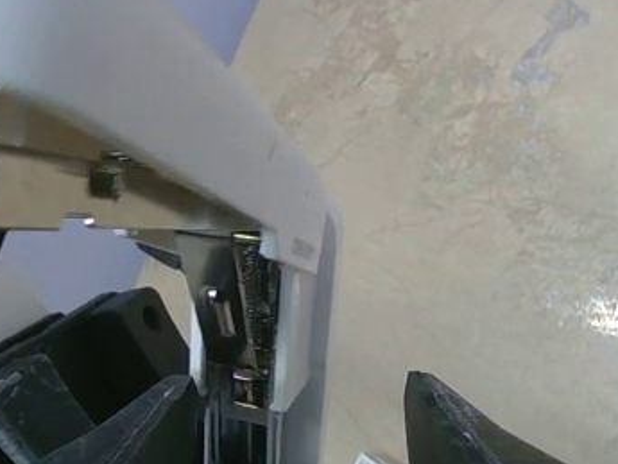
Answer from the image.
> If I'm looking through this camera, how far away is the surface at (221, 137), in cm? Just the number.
8.2
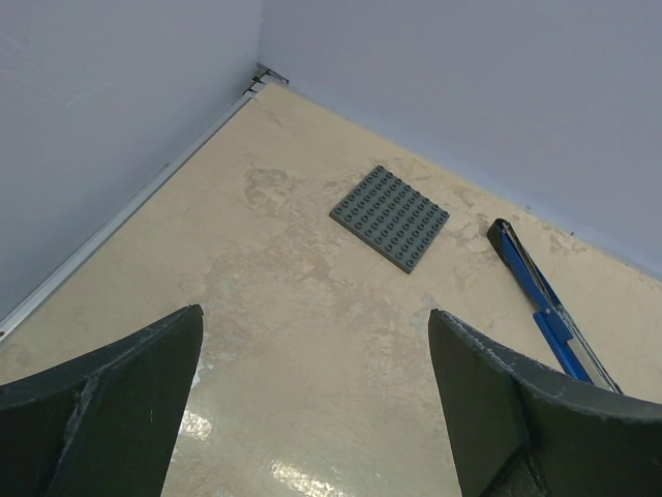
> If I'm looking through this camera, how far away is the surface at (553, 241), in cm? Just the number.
62.0
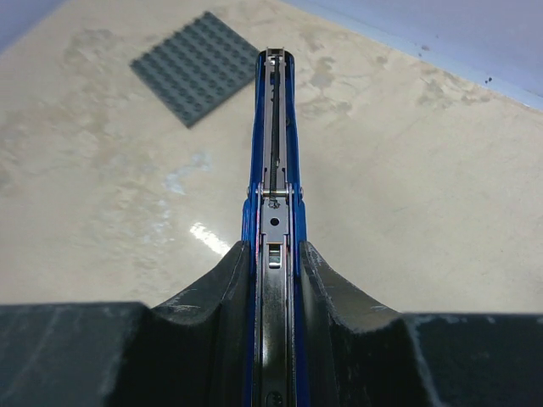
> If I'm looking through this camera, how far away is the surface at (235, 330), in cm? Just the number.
9.0
